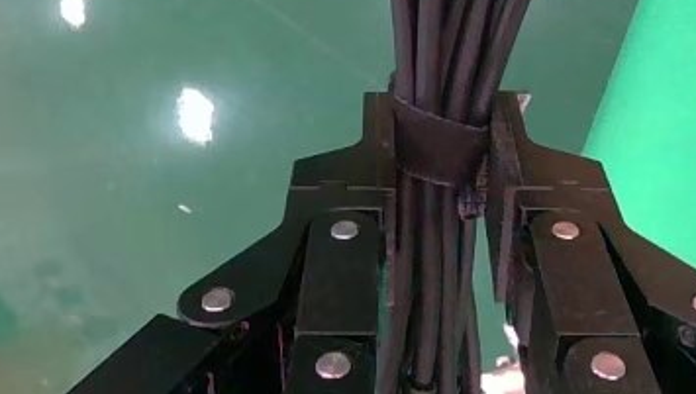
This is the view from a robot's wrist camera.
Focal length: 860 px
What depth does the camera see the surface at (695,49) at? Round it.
It's 33 cm away.
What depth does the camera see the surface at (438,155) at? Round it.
It's 15 cm away.
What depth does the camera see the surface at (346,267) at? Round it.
It's 12 cm away.
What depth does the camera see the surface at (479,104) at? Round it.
It's 15 cm away.
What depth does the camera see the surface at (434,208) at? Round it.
It's 16 cm away.
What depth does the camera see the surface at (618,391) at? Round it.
It's 9 cm away.
